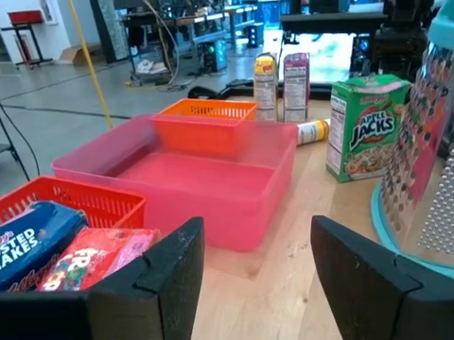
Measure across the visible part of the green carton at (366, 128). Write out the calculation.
Real size ≈ 12.3 cm
Endpoints: (363, 177), (371, 76)
Apparent size = √((371 - 363)² + (177 - 76)²) = 101 px
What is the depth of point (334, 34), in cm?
106.8
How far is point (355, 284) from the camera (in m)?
0.076
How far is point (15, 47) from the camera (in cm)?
541.0
